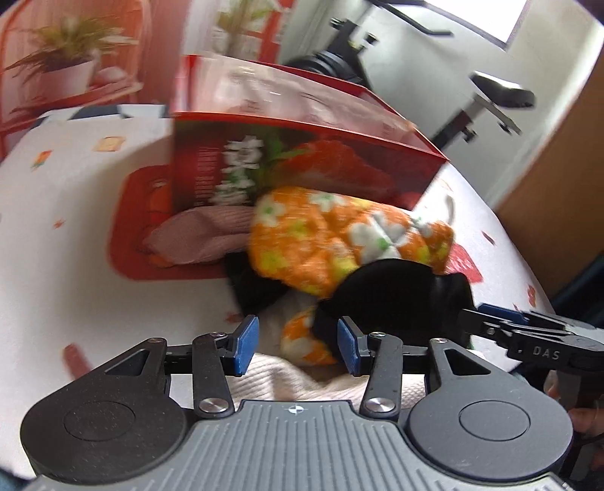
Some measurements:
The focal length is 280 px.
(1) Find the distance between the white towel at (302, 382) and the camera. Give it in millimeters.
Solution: 172 millimeters
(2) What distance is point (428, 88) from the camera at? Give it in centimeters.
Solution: 88.3 centimeters
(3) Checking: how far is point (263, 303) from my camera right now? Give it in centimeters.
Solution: 21.9 centimeters
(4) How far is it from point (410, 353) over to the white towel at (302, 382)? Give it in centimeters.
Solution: 10.5 centimeters
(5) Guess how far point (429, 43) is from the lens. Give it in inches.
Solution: 30.6 inches
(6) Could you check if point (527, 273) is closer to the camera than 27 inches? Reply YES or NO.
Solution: YES
